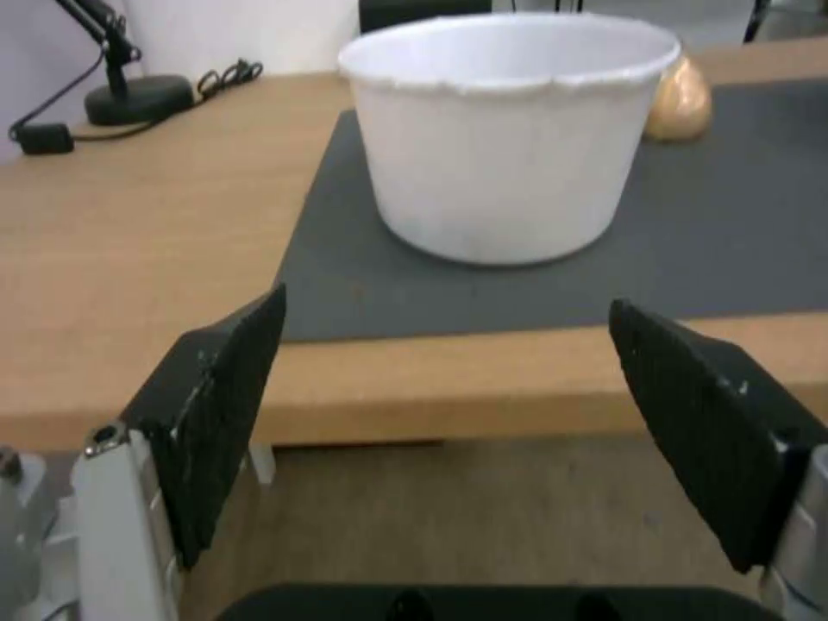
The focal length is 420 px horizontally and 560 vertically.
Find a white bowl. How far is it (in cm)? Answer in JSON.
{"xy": [501, 122], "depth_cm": 22.4}
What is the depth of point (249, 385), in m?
0.10
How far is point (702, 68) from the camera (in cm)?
63.6
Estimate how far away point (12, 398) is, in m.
0.23
